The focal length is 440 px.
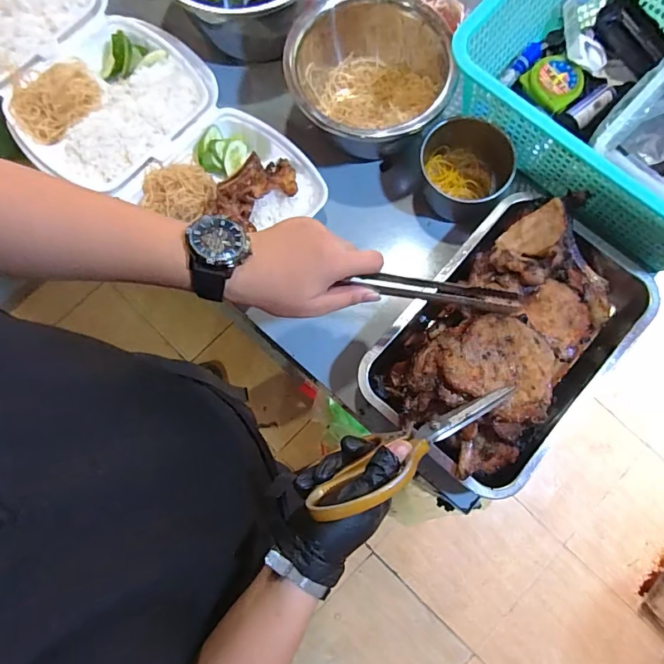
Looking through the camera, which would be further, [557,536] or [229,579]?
[557,536]

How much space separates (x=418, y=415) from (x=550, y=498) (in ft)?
3.493

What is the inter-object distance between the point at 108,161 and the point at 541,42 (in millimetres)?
571

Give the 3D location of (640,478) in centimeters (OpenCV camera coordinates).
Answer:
(92.2, 43.8, 121.2)

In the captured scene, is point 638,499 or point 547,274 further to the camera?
point 638,499

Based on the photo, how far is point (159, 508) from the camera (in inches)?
10.60

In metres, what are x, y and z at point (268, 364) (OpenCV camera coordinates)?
(-0.189, 0.103, 1.385)

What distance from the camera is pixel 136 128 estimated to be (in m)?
0.572

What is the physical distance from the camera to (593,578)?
3.721 feet

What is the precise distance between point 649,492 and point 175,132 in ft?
4.829

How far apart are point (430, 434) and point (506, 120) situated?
367 millimetres

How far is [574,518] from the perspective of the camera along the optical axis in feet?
3.935

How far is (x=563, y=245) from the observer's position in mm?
482

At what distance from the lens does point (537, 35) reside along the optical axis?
0.589 metres

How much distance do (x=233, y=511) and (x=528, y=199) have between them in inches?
18.09

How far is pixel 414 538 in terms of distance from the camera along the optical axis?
126.0cm

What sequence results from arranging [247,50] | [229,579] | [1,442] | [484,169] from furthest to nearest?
[247,50] → [484,169] → [229,579] → [1,442]

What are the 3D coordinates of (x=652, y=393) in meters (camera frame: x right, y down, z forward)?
(0.967, 0.186, 1.241)

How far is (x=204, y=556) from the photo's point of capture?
1.013 feet

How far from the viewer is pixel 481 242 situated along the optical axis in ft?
1.653

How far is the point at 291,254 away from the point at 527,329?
0.773ft

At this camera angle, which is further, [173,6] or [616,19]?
[173,6]

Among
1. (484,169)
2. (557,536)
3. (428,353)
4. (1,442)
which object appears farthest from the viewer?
(557,536)
